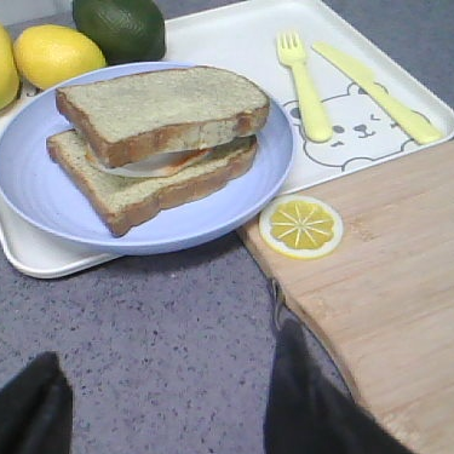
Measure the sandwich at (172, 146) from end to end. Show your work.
Physical size ≈ 14.7 cm
Edges: (60, 166), (258, 131)
Apparent size = √((258 - 60)² + (166 - 131)²) = 201 px
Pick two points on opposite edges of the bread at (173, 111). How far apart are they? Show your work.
Physical size ≈ 13.9 cm
Edges: (77, 129), (265, 94)
Apparent size = √((265 - 77)² + (129 - 94)²) = 191 px
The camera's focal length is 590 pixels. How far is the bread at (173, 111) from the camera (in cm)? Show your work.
Depth = focal length · physical size / apparent size = 590 · 13.9 / 191 = 42.9 cm
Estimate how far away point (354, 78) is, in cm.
54.3
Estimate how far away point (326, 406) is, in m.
0.097
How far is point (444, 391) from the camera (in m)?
0.331
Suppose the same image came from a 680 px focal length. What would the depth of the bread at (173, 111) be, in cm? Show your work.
Depth = focal length · physical size / apparent size = 680 · 13.9 / 191 = 49.5 cm
